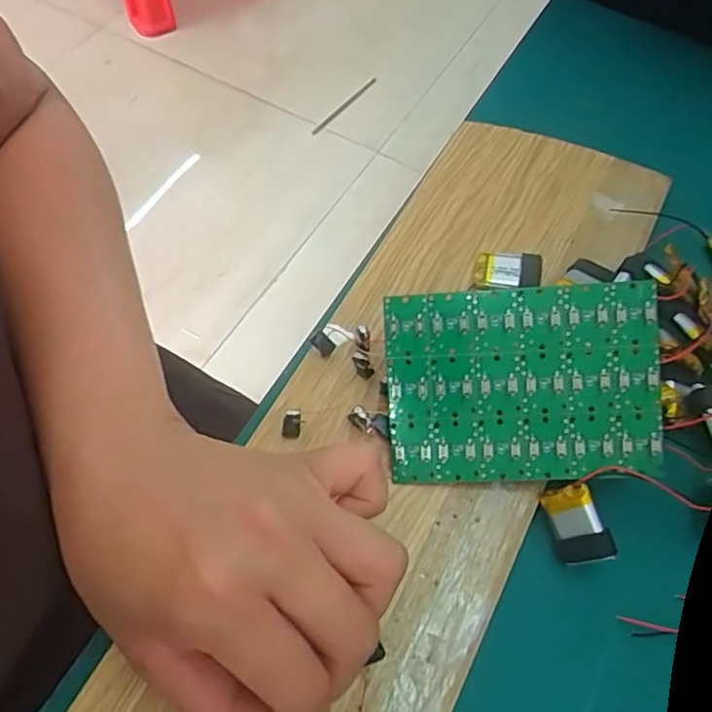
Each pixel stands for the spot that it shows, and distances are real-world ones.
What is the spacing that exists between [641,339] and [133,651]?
8.54 inches

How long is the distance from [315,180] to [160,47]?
0.529 meters

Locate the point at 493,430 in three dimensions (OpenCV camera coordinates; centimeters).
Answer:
(5.7, 3.1, 25.4)

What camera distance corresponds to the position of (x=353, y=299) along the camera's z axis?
0.299 meters

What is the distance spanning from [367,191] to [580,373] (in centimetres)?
112.7

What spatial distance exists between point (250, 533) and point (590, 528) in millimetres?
140

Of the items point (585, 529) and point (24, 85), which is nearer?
point (585, 529)

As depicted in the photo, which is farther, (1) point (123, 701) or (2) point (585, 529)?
(2) point (585, 529)

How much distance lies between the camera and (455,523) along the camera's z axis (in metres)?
0.253

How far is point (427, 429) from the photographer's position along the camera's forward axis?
0.257 metres

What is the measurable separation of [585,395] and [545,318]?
3.5cm

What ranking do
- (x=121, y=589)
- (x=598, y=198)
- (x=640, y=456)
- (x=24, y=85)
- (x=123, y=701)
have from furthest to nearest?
(x=598, y=198) → (x=24, y=85) → (x=640, y=456) → (x=123, y=701) → (x=121, y=589)

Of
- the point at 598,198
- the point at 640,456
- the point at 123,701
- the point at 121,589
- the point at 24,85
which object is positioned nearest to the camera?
the point at 121,589

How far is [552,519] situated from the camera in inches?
10.00

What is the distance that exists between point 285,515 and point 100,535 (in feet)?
0.204

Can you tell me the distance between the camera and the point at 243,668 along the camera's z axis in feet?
0.589

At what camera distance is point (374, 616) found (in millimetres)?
203

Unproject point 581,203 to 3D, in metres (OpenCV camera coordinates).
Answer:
(0.121, -0.082, 0.332)

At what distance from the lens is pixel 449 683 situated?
0.744 feet

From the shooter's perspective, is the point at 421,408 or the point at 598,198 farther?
the point at 598,198

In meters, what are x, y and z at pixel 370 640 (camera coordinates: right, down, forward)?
(0.005, 0.092, 0.201)

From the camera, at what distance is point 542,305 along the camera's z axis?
0.823 feet

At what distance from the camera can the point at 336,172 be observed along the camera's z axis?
1.338 meters
